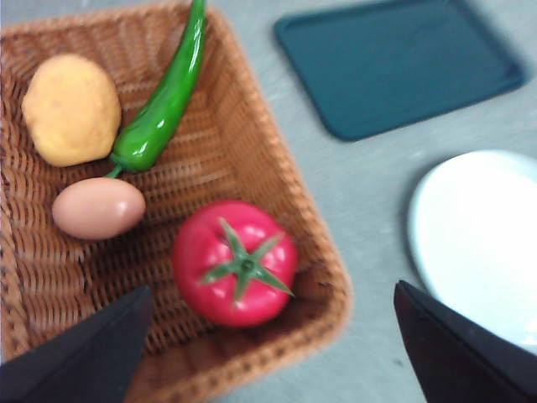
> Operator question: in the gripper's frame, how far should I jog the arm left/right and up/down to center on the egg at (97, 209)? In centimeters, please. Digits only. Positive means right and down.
[-12.0, 2.4]
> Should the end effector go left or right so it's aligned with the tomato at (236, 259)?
left
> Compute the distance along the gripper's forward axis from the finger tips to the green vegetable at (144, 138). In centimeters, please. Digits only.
18.5
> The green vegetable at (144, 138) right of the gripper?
nope
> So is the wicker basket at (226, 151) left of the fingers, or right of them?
left
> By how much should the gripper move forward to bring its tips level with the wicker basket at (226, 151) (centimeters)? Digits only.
21.8
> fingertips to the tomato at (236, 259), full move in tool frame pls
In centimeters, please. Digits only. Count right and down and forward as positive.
[-2.4, 4.0, 9.4]
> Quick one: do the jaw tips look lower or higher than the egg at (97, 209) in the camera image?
lower
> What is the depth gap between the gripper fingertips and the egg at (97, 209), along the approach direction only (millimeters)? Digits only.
134
